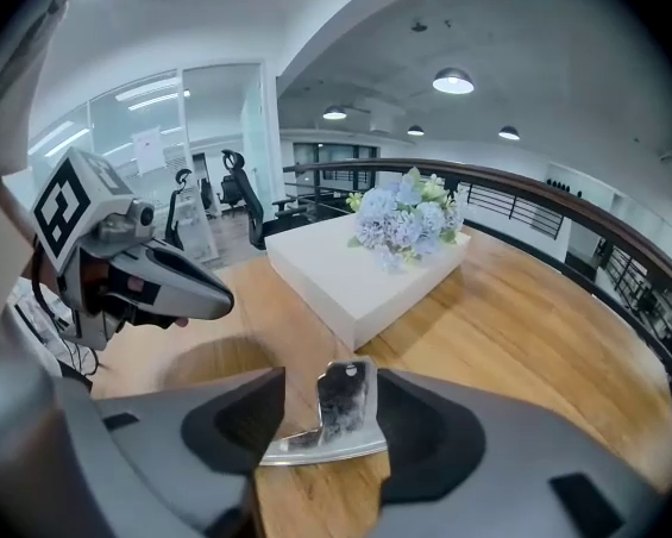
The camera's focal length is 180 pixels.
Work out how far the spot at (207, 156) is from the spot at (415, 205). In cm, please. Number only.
510.0
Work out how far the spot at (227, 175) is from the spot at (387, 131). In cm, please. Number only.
418.1
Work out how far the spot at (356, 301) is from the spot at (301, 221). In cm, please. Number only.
144.4
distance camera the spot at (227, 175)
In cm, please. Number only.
373.4
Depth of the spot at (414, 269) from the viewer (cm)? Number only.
21.1
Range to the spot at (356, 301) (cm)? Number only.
16.7
